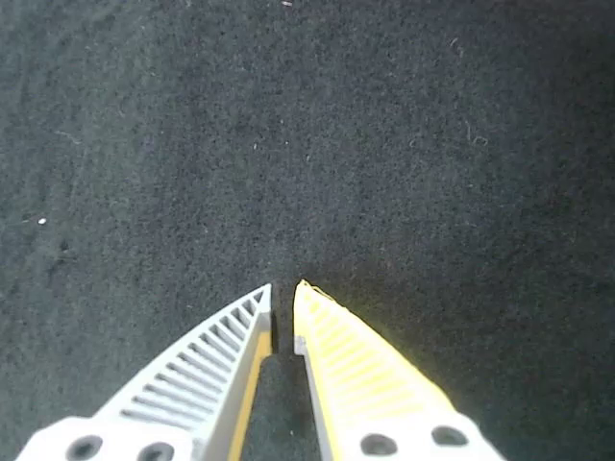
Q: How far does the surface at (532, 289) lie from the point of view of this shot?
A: 126 millimetres
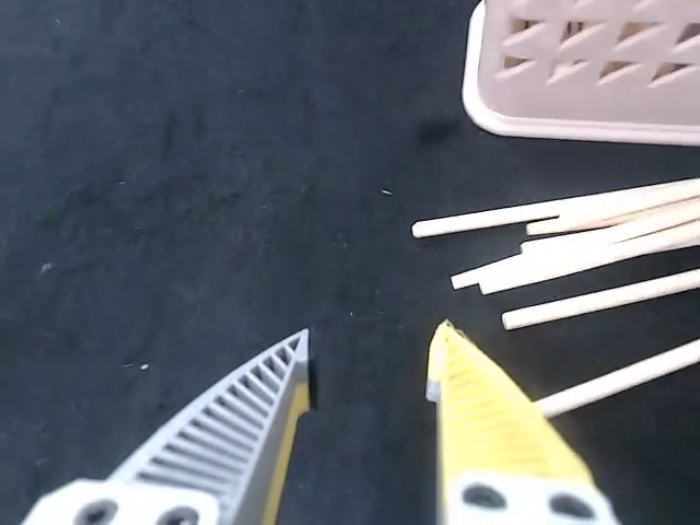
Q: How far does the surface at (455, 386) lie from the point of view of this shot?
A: 107 millimetres
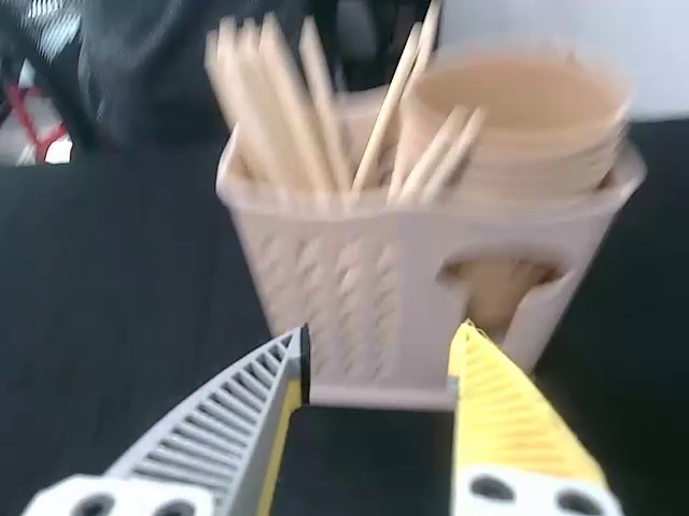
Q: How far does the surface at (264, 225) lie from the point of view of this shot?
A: 198 millimetres
